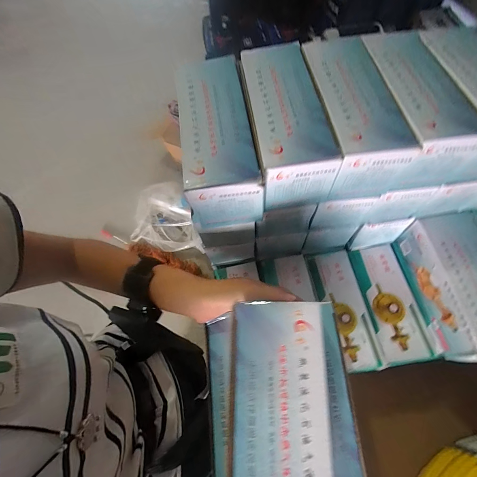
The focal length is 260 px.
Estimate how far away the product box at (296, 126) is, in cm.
30.7
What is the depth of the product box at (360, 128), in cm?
30.9
